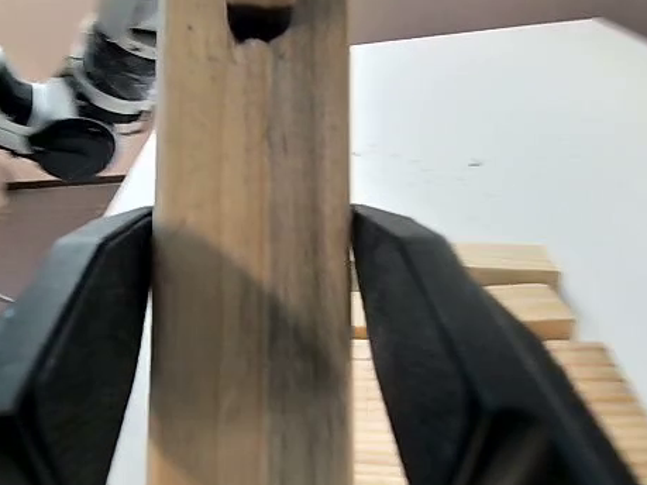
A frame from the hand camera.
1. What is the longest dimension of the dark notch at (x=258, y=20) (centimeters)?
1.3cm
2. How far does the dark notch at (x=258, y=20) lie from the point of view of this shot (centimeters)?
9.0cm
